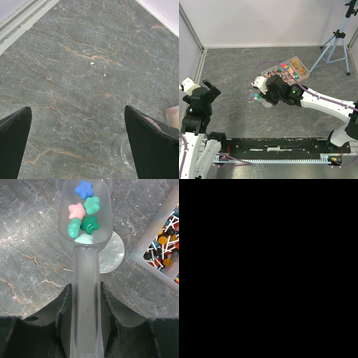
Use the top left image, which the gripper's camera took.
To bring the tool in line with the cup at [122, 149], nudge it right.
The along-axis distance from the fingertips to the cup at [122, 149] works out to 58 mm.
